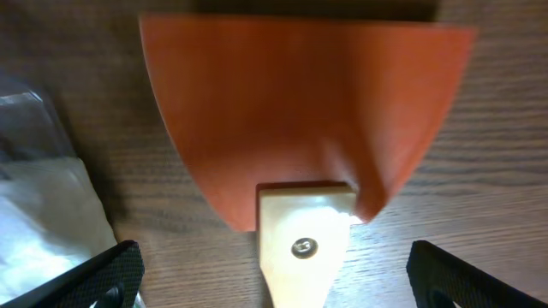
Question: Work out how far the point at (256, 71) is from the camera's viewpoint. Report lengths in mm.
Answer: 80 millimeters

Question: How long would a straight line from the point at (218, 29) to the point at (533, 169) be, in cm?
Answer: 14.7 centimeters

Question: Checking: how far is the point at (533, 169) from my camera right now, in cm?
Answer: 12.5 centimeters

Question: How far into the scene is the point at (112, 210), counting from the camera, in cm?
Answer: 10.6 centimeters

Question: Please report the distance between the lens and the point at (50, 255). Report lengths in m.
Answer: 0.092 meters

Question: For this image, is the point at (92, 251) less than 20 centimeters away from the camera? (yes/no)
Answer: yes

